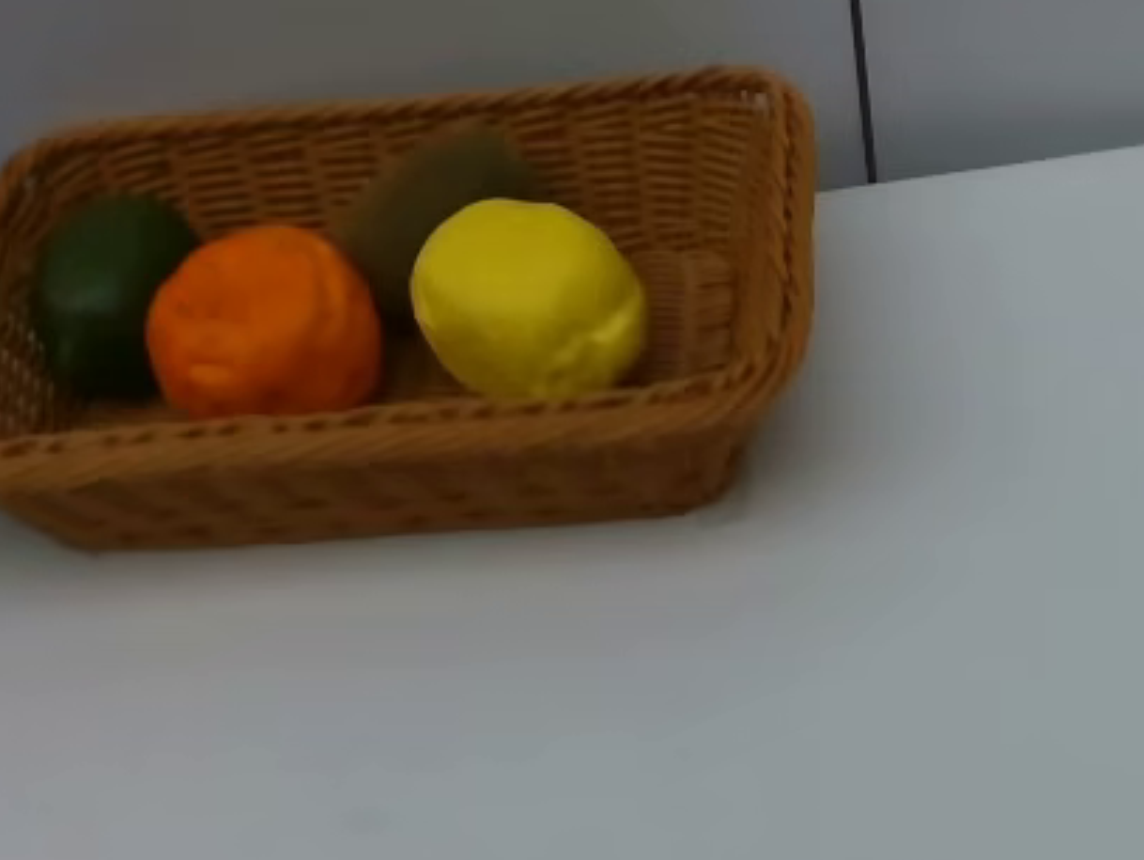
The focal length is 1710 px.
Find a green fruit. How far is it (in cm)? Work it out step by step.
Pixel: (116, 252)
Opposite edges: (76, 394), (134, 196)
Span in the image = √((134 − 76)² + (394 − 196)²) = 206 px
Actual span ≈ 7.3 cm
Depth = focal length × actual span / span in the image = 1710 × 7.3 / 206 = 60.6 cm
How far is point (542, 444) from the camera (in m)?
0.502
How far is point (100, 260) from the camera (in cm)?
59.9
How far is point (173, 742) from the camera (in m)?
0.513
